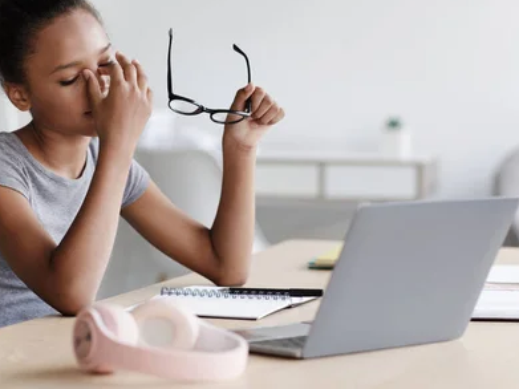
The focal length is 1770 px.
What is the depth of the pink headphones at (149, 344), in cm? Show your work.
Edges: (72, 329), (248, 345)
Actual size parallel to the image plane ≈ 21.0 cm
Size in pixels = √((248 - 72)² + (345 - 329)²) = 177 px
Distance = focal length × actual size / size in pixels = 1770 × 21.0 / 177 = 210.0 cm
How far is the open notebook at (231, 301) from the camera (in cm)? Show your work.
Edges: (159, 293), (319, 298)
Actual size parallel to the image plane ≈ 23.7 cm
Size in pixels = √((319 - 159)² + (298 - 293)²) = 160 px
Distance = focal length × actual size / size in pixels = 1770 × 23.7 / 160 = 262.2 cm
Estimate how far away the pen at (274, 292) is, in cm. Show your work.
Edges: (226, 291), (323, 293)
Actual size parallel to the image plane ≈ 14.6 cm
Size in pixels = √((323 - 226)² + (293 - 291)²) = 97 px
Distance = focal length × actual size / size in pixels = 1770 × 14.6 / 97 = 266.4 cm
